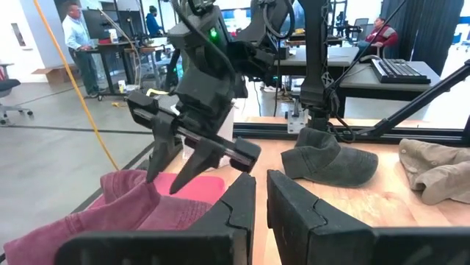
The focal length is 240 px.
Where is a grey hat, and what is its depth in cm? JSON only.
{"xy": [330, 164], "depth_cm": 48.7}
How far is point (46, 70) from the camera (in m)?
5.126
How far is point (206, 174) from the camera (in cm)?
53.4
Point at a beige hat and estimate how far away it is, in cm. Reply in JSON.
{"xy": [448, 160], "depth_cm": 46.0}
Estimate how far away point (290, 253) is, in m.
0.073
